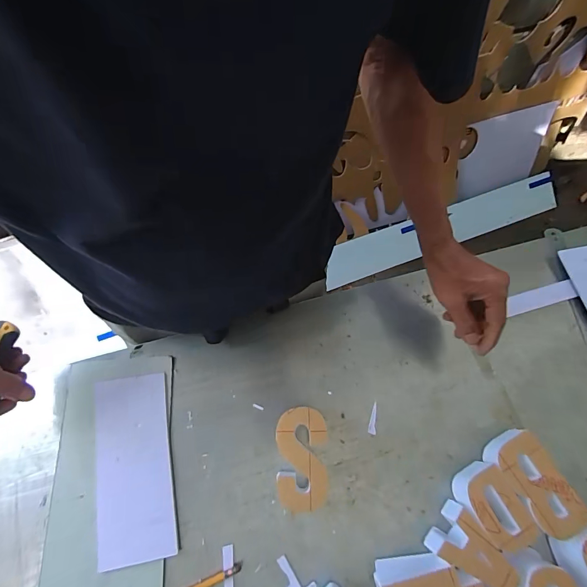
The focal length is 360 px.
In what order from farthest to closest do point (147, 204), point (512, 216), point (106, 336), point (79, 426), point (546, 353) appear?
point (512, 216) > point (106, 336) > point (546, 353) > point (79, 426) > point (147, 204)

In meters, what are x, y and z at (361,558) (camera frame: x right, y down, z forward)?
(0.081, 0.314, 0.423)

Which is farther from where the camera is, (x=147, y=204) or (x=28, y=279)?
(x=28, y=279)

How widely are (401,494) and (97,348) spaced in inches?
45.21

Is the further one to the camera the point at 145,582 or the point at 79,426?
the point at 79,426

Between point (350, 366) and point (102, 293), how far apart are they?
325 mm

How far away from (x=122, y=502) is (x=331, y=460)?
10.25 inches

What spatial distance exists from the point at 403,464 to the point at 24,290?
46.71 inches

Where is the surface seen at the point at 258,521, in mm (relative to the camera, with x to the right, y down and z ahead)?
(-42, 278, 435)

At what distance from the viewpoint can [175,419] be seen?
0.473m

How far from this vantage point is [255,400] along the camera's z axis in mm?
485

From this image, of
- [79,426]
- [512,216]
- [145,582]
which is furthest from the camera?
[512,216]

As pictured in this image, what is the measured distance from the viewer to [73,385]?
1.599 ft

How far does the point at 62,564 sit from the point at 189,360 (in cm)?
26.5

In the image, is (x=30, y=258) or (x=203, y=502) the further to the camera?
(x=30, y=258)

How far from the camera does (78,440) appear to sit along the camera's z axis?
0.462 m

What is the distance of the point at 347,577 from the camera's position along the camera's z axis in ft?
1.360

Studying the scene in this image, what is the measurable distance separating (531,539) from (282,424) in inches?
11.98

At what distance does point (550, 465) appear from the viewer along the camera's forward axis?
41.6 cm

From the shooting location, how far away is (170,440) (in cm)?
46.4

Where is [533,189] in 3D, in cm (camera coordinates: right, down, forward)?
(95.8, -41.7, 142.6)

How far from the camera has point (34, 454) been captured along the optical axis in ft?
1.514

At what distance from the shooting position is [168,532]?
42.2 cm
